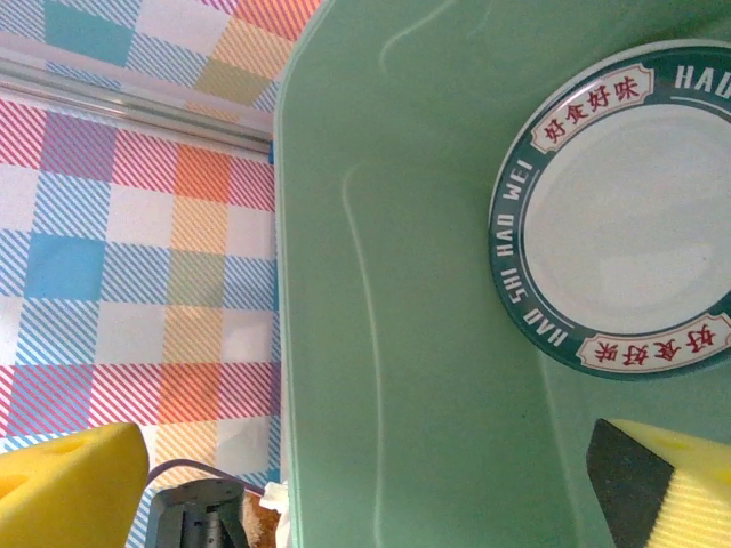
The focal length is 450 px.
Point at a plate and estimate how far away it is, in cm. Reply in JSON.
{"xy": [610, 210], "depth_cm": 27.2}
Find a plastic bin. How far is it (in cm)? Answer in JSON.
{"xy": [440, 434], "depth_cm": 26.2}
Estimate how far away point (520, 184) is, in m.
0.312
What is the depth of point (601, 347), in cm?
25.4
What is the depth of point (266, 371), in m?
0.753
